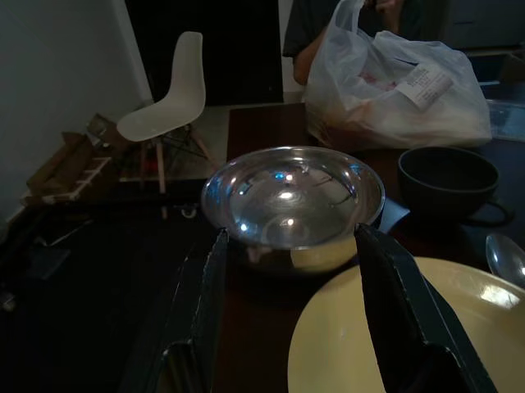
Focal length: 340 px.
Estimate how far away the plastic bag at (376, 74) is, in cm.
48.7
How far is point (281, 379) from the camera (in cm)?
22.9
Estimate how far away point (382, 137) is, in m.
0.478
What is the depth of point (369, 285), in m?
0.092
